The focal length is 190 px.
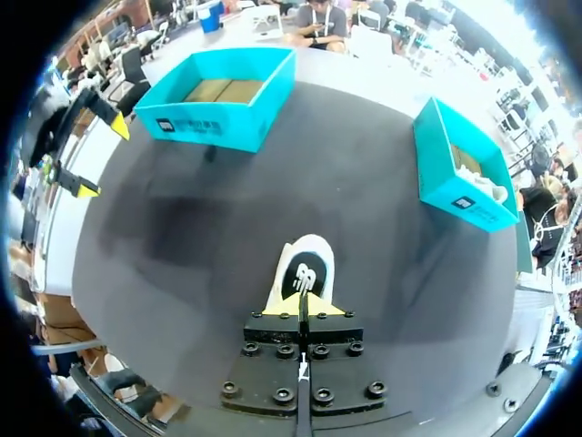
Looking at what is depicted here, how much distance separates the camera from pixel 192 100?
1.474 feet

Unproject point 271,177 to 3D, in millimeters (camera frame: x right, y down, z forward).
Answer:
(-70, -100, 396)

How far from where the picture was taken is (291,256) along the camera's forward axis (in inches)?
10.48

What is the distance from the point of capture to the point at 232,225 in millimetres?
360

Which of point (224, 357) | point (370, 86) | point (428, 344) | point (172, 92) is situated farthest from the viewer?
point (370, 86)

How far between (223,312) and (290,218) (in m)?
0.23

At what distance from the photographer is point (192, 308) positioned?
1.003ft

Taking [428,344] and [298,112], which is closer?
[428,344]

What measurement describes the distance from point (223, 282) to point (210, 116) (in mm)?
331

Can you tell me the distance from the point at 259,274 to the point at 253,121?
11.33 inches

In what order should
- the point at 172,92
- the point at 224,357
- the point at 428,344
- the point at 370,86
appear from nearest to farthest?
the point at 224,357 < the point at 428,344 < the point at 172,92 < the point at 370,86

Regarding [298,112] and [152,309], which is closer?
[152,309]

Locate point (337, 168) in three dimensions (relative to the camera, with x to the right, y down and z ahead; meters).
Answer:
(0.076, -0.124, 0.415)

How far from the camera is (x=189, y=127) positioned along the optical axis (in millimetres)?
344

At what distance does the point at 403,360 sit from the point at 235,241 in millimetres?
452

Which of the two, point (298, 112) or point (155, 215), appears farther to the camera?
point (298, 112)

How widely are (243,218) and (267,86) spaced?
0.28 meters

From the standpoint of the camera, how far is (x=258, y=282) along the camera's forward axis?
13.20 inches

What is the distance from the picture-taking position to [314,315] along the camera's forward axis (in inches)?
3.26

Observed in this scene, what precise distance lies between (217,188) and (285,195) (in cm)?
15.1

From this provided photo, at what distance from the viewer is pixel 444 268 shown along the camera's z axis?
37.4cm

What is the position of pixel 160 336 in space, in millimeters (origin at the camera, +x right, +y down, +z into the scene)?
(-315, 246, 275)

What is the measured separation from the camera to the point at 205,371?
0.27m
